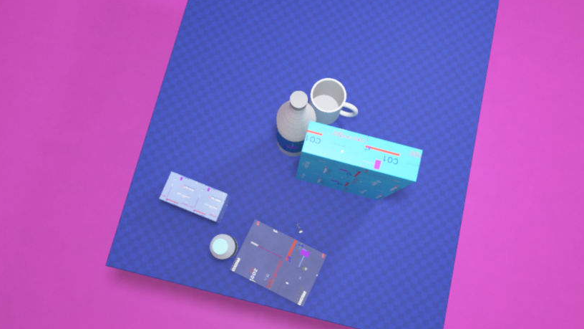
Along the viewing direction, how far away is the book at column 278, row 262, in cm?
100.7 centimetres
How far into the scene is the bottle at column 293, row 123, counting from the camera, in cm?
86.1 centimetres
camera to the mug at column 329, row 100 distance pls
Report lengths in cm.
110.0 centimetres
Compute the depth of the box at column 356, row 162 in camera coordinates. Report lengths in cm.
77.4 centimetres
What's the straight distance from the box at column 356, row 162 over to the mug at column 329, row 100, in cm?
35.8 centimetres
Need depth of the point at column 301, row 179 from the camera. Report lengths in cm.
106.0 centimetres
Which object has the greater depth, the point at column 215, row 196 or the point at column 248, row 308?
the point at column 248, row 308
How far from the camera would you say the point at column 582, row 294 is, in cm?
163.7 centimetres
